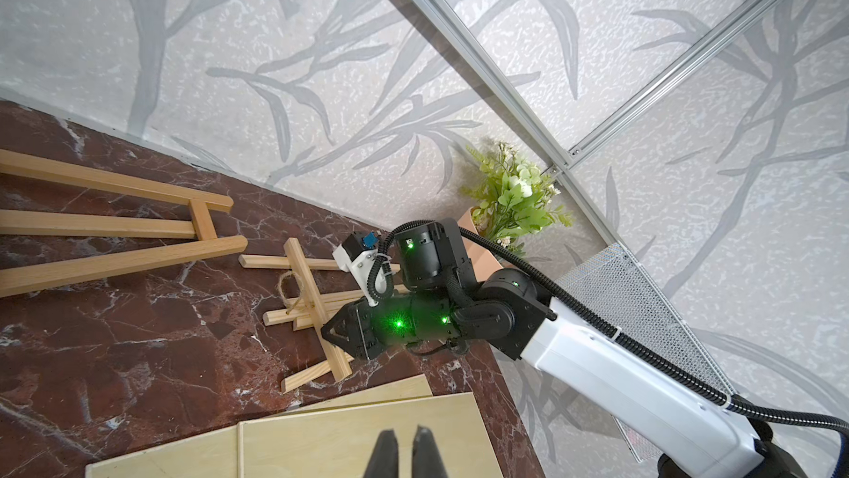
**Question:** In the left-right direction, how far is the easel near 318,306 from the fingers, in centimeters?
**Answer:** left: 13.1

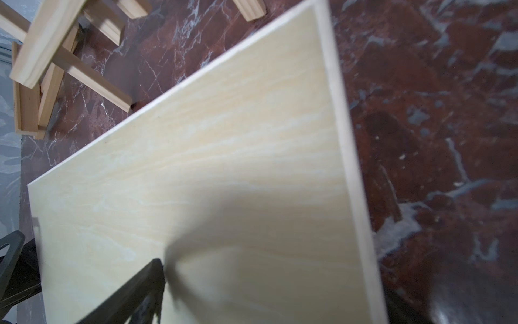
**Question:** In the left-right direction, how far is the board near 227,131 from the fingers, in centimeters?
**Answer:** left: 1.1

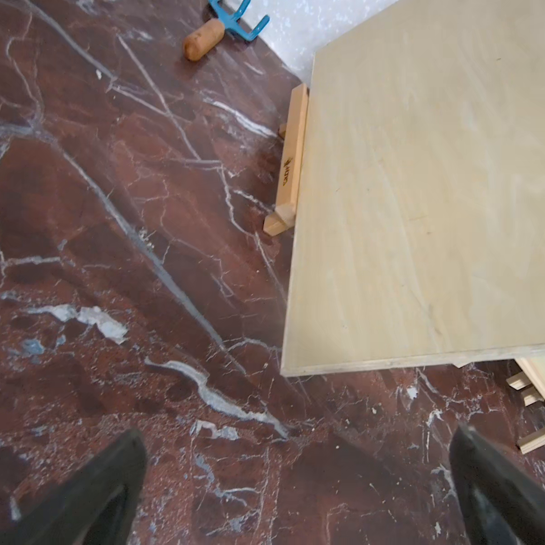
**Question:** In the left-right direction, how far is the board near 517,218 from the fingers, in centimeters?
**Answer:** right: 13.1

